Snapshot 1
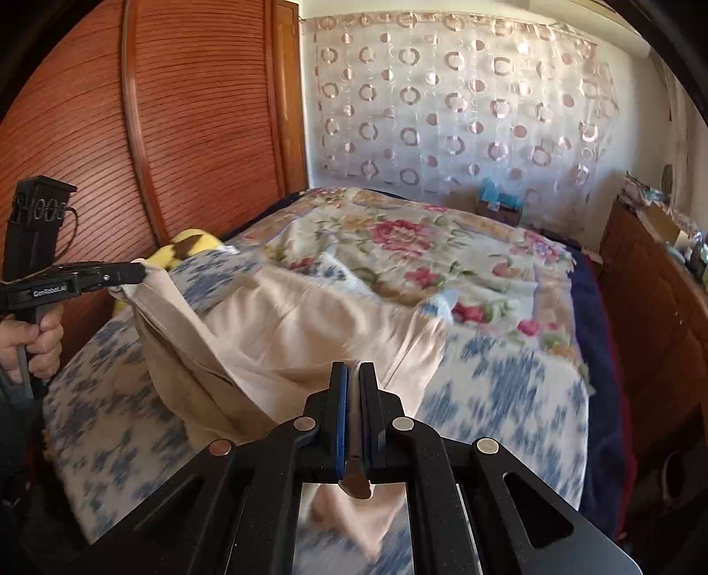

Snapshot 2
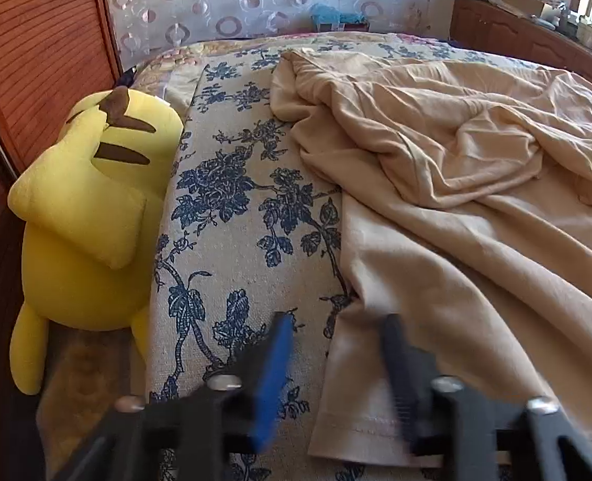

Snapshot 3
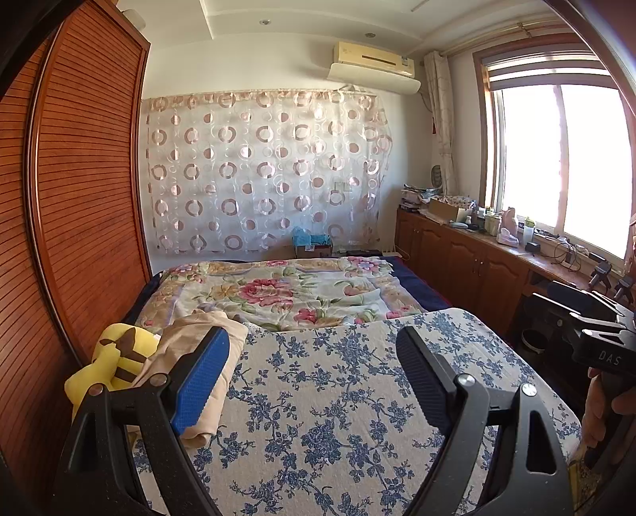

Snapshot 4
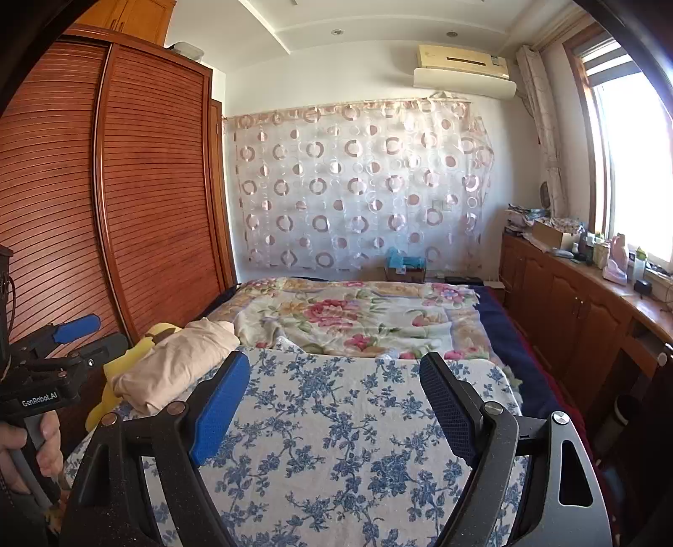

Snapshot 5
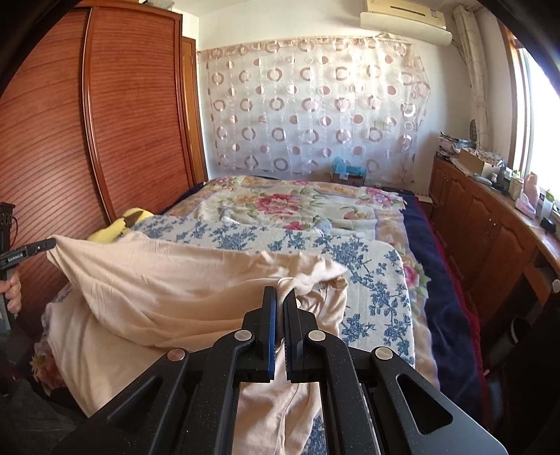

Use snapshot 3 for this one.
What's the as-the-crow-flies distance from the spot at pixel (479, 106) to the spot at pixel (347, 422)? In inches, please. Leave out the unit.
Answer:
93.4
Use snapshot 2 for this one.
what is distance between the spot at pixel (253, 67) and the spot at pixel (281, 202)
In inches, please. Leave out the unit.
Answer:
8.6
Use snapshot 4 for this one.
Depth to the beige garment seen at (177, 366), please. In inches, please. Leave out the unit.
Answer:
13.6
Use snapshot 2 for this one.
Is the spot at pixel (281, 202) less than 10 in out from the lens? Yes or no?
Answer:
yes
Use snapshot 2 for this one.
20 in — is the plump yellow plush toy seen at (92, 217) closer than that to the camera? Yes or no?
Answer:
yes
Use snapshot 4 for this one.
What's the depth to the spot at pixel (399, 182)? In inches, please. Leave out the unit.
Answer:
73.6
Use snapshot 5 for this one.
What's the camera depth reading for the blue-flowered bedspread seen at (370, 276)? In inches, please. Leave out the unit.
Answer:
13.9
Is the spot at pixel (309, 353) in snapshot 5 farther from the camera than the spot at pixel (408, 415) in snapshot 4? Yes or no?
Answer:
no
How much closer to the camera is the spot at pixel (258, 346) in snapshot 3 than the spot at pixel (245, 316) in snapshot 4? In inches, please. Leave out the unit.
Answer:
27.8
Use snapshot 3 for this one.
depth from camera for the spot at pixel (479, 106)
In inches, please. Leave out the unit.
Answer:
54.5
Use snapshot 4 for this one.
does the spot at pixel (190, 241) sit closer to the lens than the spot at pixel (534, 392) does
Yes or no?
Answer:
no
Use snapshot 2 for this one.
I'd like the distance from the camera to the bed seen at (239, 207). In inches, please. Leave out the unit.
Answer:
6.8
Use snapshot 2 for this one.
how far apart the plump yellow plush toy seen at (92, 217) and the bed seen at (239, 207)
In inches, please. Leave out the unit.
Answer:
8.1
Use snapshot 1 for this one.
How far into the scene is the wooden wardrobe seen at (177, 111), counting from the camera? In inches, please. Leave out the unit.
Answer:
24.9
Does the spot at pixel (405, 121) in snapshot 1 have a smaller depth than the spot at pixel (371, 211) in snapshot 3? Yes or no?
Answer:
yes
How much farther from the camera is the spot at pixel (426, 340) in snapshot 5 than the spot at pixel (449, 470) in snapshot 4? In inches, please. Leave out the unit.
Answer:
11.0
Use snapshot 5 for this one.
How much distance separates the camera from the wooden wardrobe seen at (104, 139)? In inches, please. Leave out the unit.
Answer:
27.0
